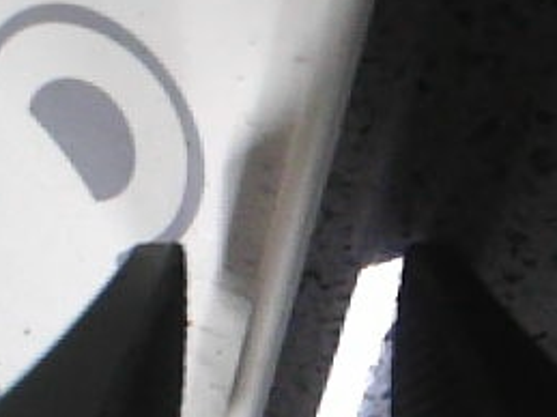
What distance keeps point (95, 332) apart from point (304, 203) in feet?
0.106

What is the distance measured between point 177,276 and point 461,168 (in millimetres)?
32

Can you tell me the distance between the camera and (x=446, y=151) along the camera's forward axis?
11.4 centimetres

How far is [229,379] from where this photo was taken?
13.9 cm

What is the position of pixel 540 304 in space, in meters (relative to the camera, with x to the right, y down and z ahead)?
(0.028, 0.010, 0.116)

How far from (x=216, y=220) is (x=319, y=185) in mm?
16

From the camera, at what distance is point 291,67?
0.116m

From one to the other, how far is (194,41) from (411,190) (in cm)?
3.0

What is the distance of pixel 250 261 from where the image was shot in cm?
13.0

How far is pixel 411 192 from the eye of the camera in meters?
0.117

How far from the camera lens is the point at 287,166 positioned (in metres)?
0.121

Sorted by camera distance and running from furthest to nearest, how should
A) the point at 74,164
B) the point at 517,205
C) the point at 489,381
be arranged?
1. the point at 74,164
2. the point at 517,205
3. the point at 489,381

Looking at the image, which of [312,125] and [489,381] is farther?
[312,125]

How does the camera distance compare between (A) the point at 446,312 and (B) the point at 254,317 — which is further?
(B) the point at 254,317

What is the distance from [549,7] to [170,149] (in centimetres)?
5.0

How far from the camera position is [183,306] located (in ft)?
0.369

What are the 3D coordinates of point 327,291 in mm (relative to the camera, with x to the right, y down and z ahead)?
(6, 10, 128)

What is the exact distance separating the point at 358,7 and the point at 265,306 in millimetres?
38

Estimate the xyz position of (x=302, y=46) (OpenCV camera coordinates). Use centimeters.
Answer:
(0.3, -1.8, 11.5)

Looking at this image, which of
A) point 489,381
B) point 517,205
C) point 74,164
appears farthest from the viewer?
point 74,164

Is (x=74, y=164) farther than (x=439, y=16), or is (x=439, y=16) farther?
(x=74, y=164)

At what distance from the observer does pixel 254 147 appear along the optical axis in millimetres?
123

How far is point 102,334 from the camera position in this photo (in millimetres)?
96
